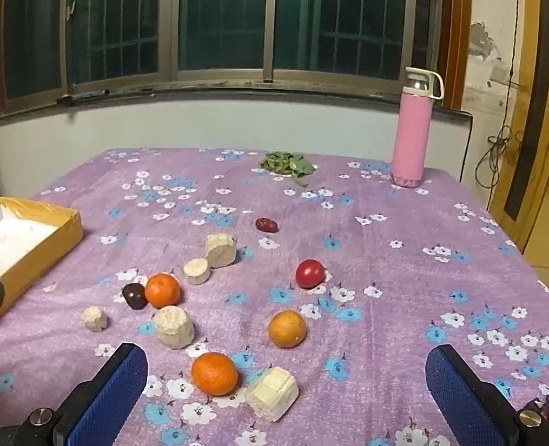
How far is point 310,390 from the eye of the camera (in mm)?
230

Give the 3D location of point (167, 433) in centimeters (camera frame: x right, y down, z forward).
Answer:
(-7.7, 14.5, 19.0)

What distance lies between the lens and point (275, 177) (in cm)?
63.7

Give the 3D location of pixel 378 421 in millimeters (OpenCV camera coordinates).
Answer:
(75, 143, 202)

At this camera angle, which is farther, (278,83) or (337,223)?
(278,83)

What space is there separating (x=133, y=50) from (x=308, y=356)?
68.73 inches

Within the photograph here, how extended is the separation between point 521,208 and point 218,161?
1.251 metres

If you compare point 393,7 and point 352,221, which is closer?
point 352,221

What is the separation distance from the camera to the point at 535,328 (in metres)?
0.268

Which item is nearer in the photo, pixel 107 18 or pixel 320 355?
pixel 320 355

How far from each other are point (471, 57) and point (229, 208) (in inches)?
51.13

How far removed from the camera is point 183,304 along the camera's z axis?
313 mm

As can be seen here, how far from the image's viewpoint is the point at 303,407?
0.707 ft

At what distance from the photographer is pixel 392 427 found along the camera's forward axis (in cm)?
19.6

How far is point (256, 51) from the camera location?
4.425ft

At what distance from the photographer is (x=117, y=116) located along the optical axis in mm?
1397

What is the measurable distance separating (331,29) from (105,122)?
3.723 feet

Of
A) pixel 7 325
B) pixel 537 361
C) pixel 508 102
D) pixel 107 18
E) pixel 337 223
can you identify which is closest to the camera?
pixel 537 361

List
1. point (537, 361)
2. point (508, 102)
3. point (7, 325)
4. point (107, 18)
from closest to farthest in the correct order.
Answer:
point (537, 361) → point (7, 325) → point (508, 102) → point (107, 18)

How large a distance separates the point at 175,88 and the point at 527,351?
1468 millimetres

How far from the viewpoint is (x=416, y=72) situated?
53.6 cm

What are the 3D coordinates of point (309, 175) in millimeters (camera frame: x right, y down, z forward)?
(69, -96, 660)

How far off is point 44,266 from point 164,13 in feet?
4.651
